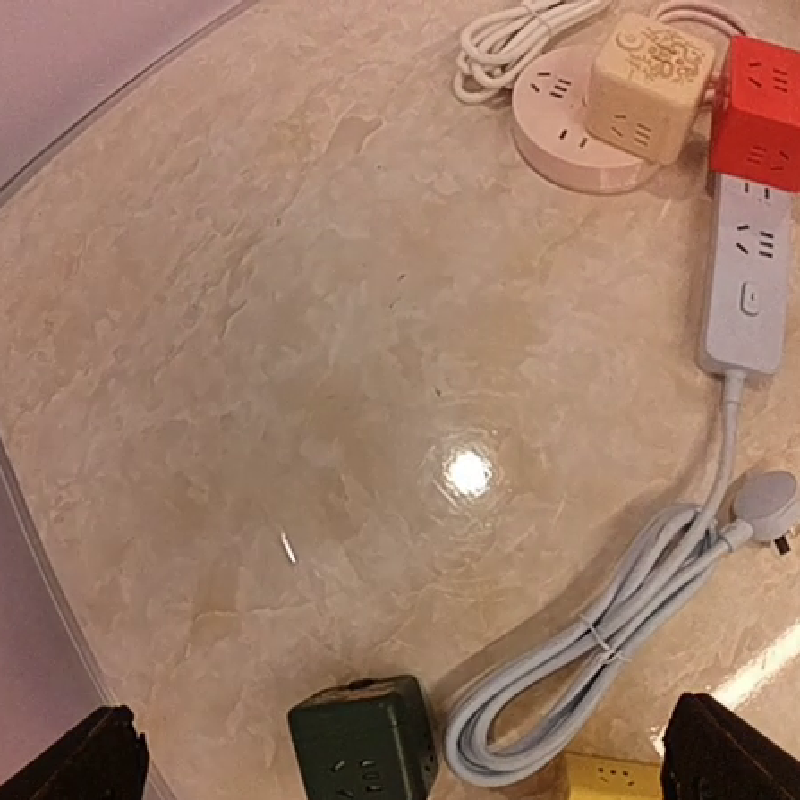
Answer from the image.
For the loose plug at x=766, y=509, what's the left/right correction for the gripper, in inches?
7.1 in right
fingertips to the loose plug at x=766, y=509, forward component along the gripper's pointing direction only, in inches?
6.3 in
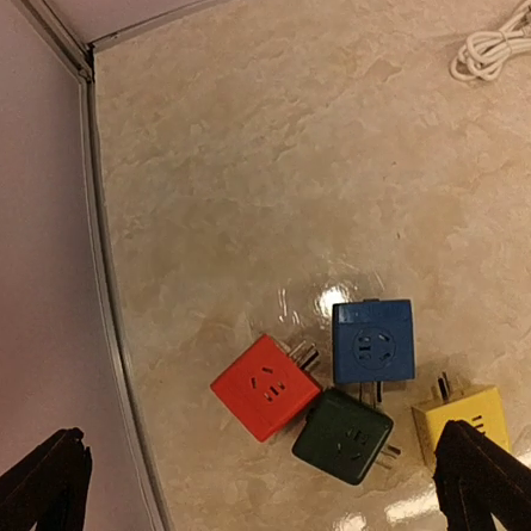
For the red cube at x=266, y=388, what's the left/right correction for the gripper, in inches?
0.3 in right
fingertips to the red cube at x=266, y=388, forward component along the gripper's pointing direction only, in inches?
6.1 in
